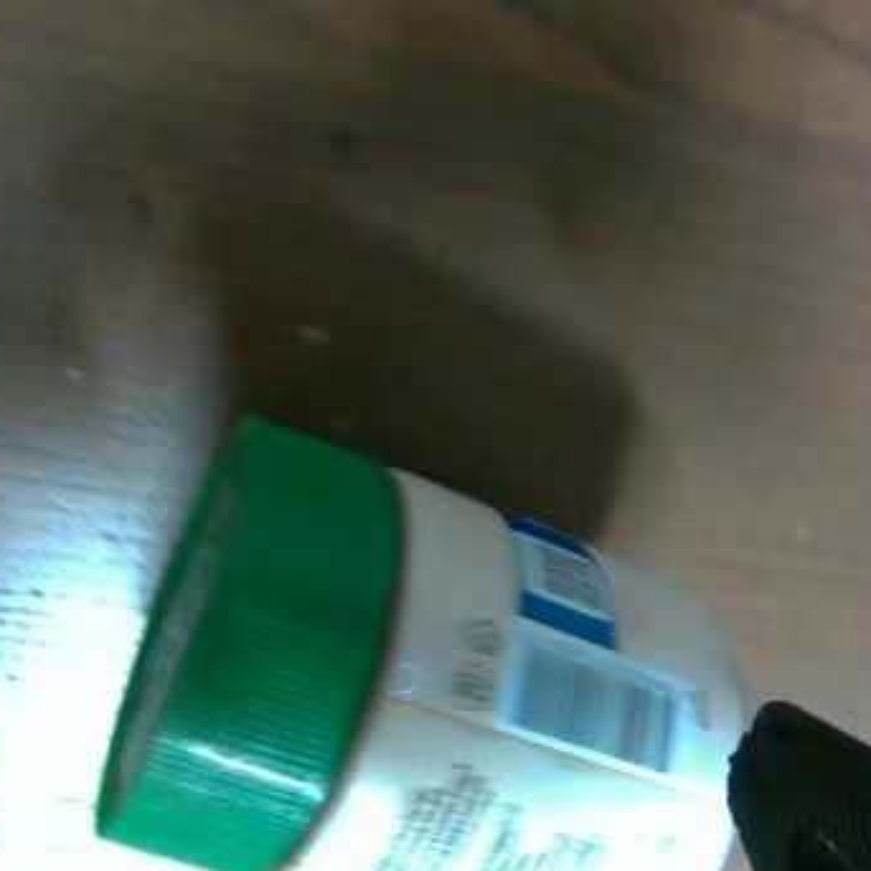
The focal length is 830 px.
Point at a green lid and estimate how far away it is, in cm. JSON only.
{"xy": [265, 636], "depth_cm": 10.2}
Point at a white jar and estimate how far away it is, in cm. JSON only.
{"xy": [427, 727], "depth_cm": 10.3}
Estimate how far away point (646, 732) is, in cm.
11.1
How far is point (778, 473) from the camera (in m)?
0.176
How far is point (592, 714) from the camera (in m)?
0.110
